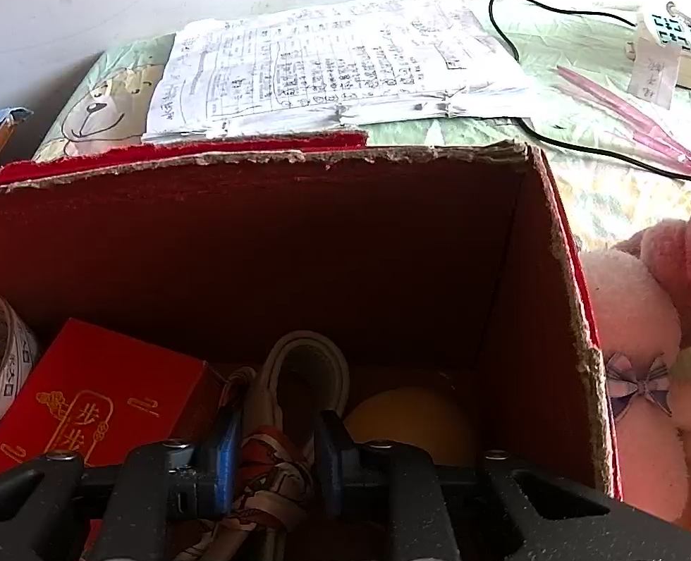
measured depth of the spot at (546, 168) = 0.14 m
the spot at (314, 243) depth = 0.18 m
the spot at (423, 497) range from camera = 0.08 m
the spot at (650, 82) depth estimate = 0.37 m
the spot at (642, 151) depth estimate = 0.33 m
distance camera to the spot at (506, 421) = 0.17 m
